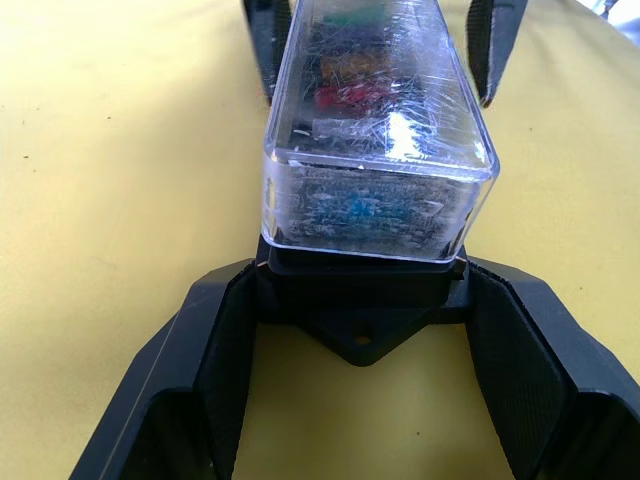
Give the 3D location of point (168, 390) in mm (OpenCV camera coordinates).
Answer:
(-22, 22, 57)

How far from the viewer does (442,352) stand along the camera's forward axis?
0.308ft

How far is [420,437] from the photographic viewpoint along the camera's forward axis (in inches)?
3.29

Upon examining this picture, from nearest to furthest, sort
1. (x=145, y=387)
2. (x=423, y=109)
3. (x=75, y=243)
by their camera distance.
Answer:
(x=145, y=387) < (x=423, y=109) < (x=75, y=243)

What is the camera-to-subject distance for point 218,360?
6.5 centimetres

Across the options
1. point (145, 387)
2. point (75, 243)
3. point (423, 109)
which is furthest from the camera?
point (75, 243)

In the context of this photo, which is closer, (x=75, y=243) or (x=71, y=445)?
(x=71, y=445)

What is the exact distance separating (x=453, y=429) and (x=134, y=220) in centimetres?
10.1

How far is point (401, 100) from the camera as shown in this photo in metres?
0.08

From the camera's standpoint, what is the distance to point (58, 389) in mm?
86

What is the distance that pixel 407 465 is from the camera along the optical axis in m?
0.08

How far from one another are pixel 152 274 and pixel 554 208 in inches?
4.76

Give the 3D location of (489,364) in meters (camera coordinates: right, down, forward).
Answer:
(0.034, 0.025, 0.079)

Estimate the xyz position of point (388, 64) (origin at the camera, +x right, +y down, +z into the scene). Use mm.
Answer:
(15, -41, 91)

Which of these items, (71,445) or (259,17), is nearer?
(71,445)

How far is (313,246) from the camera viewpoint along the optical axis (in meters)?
0.08

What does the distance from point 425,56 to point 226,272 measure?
7.0cm

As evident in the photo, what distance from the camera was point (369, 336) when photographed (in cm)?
8.5

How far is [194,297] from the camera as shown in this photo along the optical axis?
0.07m

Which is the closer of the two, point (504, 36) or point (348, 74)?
point (348, 74)

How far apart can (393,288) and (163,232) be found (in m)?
0.07

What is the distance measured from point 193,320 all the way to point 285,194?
0.03 m
